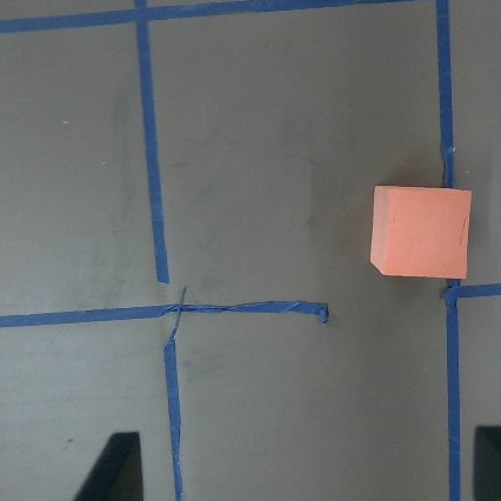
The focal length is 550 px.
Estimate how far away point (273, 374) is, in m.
0.46
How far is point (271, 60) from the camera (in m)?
0.43
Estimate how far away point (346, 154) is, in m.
0.44
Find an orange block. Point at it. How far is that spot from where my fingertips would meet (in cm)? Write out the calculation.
Where the fingertips would meet: at (304, 441), depth ≈ 16.0 cm
Orange block: at (419, 240), depth ≈ 38.4 cm
Forward = object depth − fingertip depth = 38.4 − 16.0 = 22.4 cm
Right of the fingertips ≈ 9.8 cm
Down from the fingertips ≈ -6.1 cm
Total distance = √(forward² + right² + down²) = √(22.4² + 9.8² + (-6.1)²) = 25.2 cm
